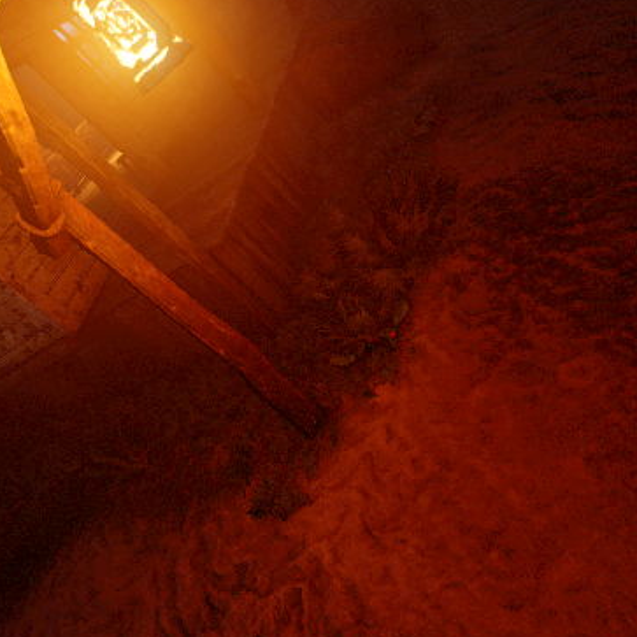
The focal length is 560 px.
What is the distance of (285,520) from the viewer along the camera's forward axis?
365 cm

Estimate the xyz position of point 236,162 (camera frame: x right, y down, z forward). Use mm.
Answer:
(-865, -1644, 5635)

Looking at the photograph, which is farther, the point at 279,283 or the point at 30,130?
the point at 279,283

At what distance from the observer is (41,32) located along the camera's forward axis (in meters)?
6.43

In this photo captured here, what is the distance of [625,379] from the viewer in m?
2.76

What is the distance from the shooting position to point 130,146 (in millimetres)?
7034

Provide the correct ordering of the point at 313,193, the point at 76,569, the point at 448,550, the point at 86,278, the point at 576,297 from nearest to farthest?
the point at 448,550 < the point at 576,297 < the point at 76,569 < the point at 86,278 < the point at 313,193

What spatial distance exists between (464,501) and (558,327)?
3.45ft

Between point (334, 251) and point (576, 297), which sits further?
point (334, 251)

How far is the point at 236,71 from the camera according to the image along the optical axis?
6.27m

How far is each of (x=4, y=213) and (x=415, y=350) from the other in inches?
163

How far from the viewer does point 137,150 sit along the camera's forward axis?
278 inches

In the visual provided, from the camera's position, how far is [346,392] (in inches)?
156

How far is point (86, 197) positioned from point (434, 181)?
899 centimetres

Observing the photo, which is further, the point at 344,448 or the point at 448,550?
the point at 344,448

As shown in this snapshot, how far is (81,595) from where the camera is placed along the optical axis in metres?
4.58

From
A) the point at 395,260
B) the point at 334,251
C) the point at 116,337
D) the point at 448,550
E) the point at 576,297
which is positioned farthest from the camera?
the point at 116,337

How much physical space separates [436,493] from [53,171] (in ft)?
40.0

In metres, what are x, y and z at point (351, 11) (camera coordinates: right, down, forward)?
(0.70, -6.48, 10.96)

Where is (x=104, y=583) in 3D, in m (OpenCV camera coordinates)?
(-1.58, 1.89, 4.45)

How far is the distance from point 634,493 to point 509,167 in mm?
2628

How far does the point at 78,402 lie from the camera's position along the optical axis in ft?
21.3

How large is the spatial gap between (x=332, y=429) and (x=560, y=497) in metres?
1.53
